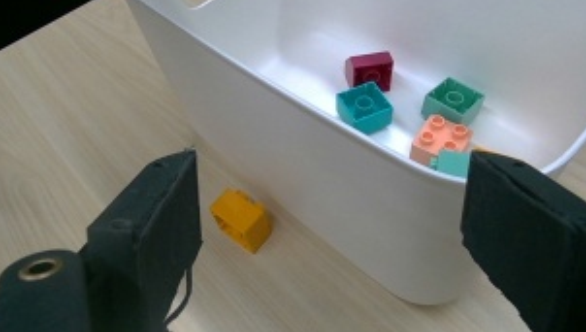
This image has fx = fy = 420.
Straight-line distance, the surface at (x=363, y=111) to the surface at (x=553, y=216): two hundred forty-five millimetres.
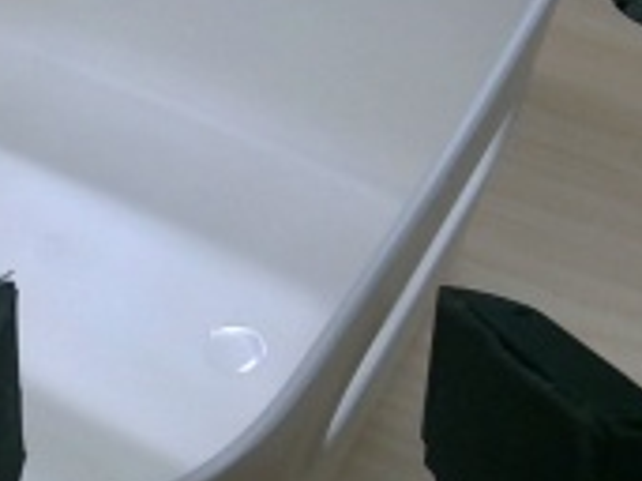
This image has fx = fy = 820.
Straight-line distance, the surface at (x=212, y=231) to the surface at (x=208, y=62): sixty-one millimetres.
